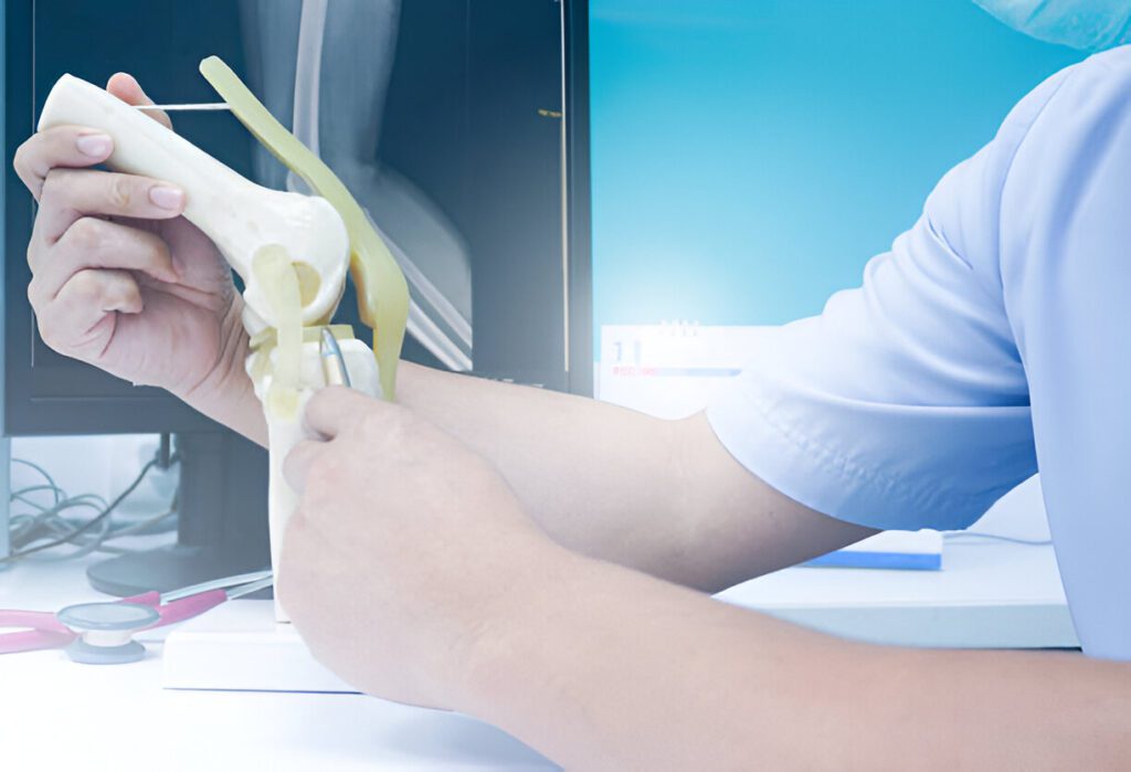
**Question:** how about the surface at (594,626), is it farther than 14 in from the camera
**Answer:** yes

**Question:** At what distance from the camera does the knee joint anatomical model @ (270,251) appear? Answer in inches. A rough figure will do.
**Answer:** 26 in

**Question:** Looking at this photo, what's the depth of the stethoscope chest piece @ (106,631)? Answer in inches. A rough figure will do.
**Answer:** 30 in

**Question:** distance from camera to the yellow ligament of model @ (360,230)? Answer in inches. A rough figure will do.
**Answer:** 27 in

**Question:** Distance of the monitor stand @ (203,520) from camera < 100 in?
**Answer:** yes

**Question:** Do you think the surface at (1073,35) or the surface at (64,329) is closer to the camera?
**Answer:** the surface at (64,329)

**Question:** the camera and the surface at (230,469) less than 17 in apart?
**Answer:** no

